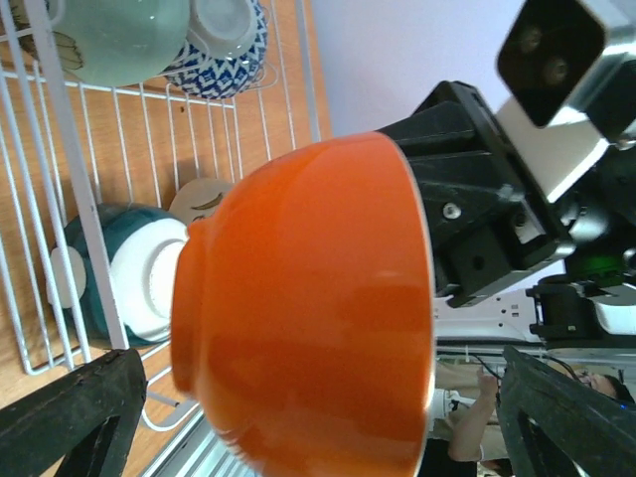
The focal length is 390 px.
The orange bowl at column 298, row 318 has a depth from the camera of seventy-nine millimetres.
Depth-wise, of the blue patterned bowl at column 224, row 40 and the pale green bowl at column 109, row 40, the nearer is the pale green bowl.
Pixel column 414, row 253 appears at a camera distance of seventy-eight millimetres.
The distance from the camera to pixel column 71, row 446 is seventy millimetres.
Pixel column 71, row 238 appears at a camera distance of two hundred fifty-nine millimetres.
